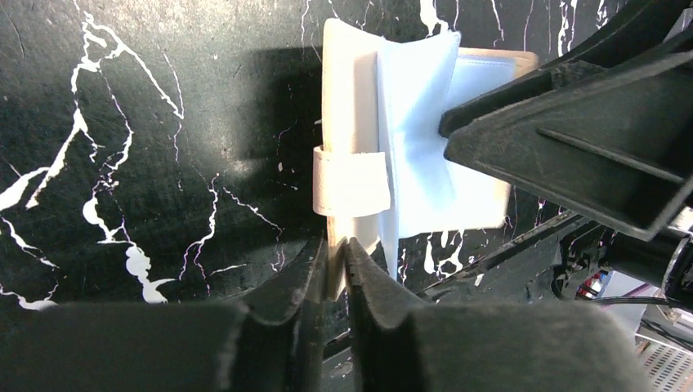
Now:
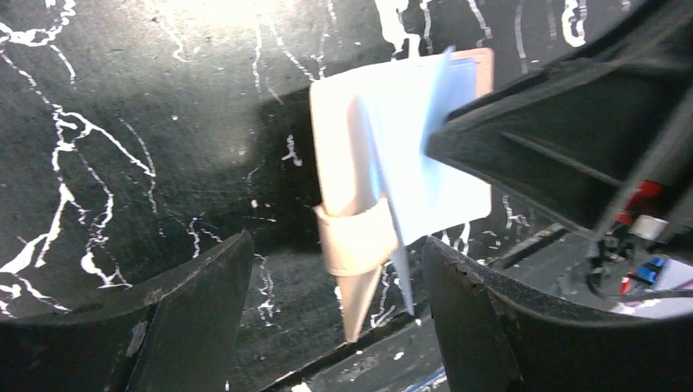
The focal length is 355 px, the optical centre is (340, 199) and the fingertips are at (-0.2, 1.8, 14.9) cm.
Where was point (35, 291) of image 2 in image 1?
[19, 238]
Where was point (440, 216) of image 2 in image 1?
[447, 217]
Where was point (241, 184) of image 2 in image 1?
[270, 143]
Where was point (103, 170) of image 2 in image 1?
[128, 101]
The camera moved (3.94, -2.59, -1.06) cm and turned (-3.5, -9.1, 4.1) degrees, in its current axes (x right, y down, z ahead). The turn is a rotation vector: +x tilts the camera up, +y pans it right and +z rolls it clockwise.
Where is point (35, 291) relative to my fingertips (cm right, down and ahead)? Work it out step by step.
Match in image 1: (19, 238)
Lens distortion: small
Corrected for the turn = (19, 238) rotated by (3.5, 9.1, -4.1) degrees = (113, 231)
Disparity in x = 113 - 35 = 78 px
Pixels from centre = 113 - 340 = -227 px
Depth = (focal length · move right - pixels from centre · move ahead) / disparity = (355 · 3.94 - (-227) · (-1.06)) / 78 = (1398.7 - 240.62) / 78 = 1158.08 / 78 = 14.8 cm
Right of the camera ≈ -12.9 cm
Down from the camera ≈ 3.9 cm
From the fingertips = (right, down, depth) - fingertips = (-12.9, 3.9, 14.8) - (-0.2, 1.8, 14.9) = (-12.7, 2.1, -0.1) cm
If I closed now, would that point be between the fingertips? no
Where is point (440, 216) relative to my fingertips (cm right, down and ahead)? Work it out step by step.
Match in image 1: (447, 217)
Lens distortion: small
Corrected for the turn = (447, 217) rotated by (3.5, 9.1, -4.1) degrees = (512, 185)
Disparity in x = 512 - 440 = 72 px
Pixels from centre = 512 - 340 = 172 px
Depth = (focal length · move right - pixels from centre · move ahead) / disparity = (355 · 3.94 - 172 · (-1.06)) / 72 = (1398.7 - (-182.32)) / 72 = 1581.02 / 72 = 22.0 cm
Right of the camera = (x - centre x) · depth / focal length = (440 - 340) · 22.0 / 355 = 6.2 cm
Down from the camera = (y - centre y) · depth / focal length = (216 - 199) · 22.0 / 355 = 1.1 cm
From the fingertips = (right, down, depth) - fingertips = (6.2, 1.1, 22.0) - (-0.2, 1.8, 14.9) = (6.4, -0.7, 7.1) cm
If I closed now, would that point be between the fingertips? no
